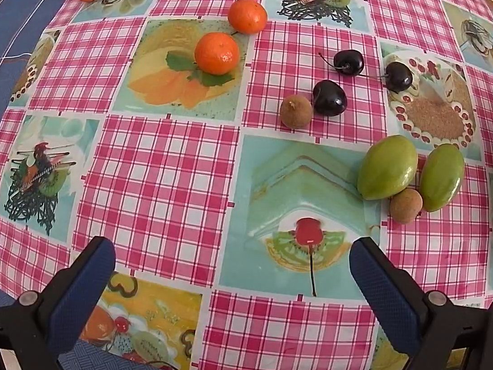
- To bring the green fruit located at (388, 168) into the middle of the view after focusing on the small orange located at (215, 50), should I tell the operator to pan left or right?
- right
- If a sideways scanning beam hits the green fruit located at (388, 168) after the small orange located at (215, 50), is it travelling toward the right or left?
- right
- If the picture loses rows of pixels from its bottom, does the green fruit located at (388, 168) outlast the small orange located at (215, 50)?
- no
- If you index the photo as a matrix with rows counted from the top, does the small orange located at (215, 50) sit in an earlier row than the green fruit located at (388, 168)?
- yes
